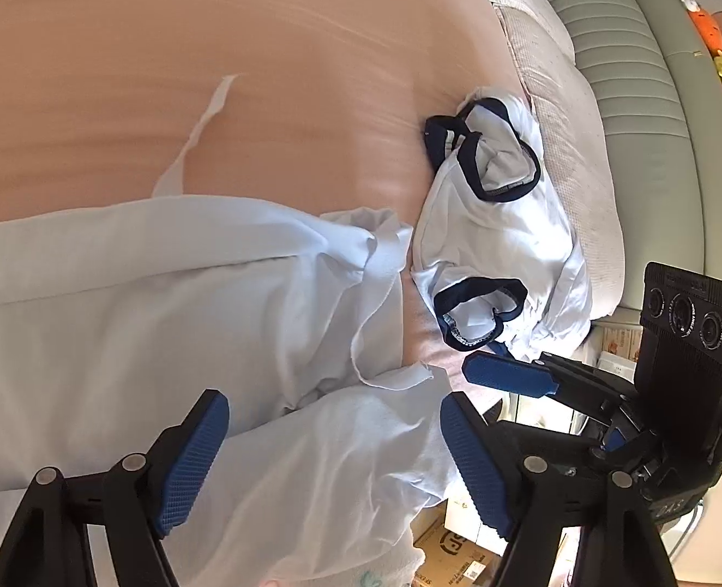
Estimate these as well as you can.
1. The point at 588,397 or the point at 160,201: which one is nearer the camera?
The point at 160,201 is in front.
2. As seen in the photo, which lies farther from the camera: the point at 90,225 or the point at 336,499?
The farther one is the point at 336,499.
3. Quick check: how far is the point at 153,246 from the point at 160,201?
About 1.9 centimeters apart.
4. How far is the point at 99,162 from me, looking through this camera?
It's roughly 11.1 centimeters from the lens.
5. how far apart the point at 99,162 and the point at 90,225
About 4.4 centimeters, straight-line.
